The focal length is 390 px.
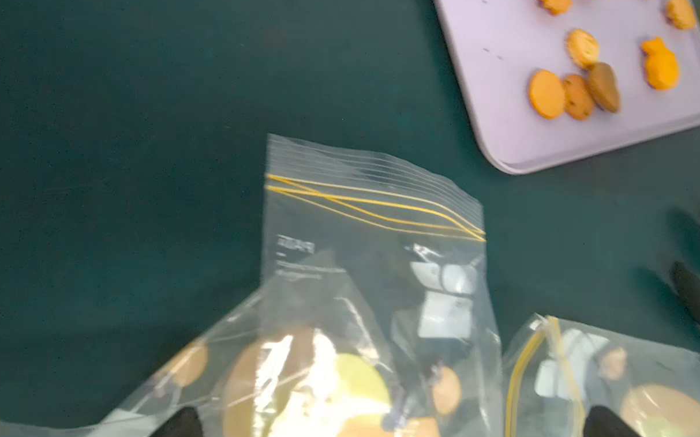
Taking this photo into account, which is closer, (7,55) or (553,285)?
(7,55)

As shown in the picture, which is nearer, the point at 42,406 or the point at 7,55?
the point at 42,406

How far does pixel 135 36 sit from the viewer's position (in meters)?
0.244

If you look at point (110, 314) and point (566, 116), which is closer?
point (110, 314)

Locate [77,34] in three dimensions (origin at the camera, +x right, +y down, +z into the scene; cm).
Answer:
(-15.0, -9.6, 23.5)

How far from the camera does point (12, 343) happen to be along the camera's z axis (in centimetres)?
20.2

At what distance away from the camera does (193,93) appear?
0.248 m

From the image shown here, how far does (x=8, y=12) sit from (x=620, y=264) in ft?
1.534

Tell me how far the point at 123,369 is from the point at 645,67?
533 millimetres

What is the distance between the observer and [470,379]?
26.5 cm

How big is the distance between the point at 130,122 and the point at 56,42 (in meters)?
0.054

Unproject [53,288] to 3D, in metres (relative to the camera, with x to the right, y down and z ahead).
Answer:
(-0.145, 0.033, 0.211)

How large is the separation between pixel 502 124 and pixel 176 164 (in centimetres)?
24.7

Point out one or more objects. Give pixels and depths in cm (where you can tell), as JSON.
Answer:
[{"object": "tray", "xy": [472, 1], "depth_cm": 33.3}, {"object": "bags", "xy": [365, 265]}]

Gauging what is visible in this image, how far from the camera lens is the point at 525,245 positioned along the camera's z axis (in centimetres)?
30.6

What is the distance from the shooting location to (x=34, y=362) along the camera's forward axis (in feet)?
0.667

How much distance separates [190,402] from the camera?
0.208 m

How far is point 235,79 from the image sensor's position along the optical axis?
25.7 centimetres
